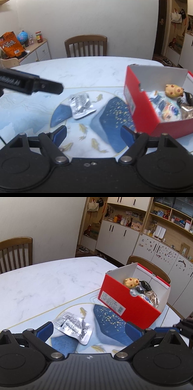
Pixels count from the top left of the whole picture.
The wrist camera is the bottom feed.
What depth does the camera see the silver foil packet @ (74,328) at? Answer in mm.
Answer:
271 millimeters.
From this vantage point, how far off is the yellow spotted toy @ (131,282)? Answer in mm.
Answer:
482 millimeters.
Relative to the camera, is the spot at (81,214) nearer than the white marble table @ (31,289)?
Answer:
No.
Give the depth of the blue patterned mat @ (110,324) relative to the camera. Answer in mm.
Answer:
331 millimeters.
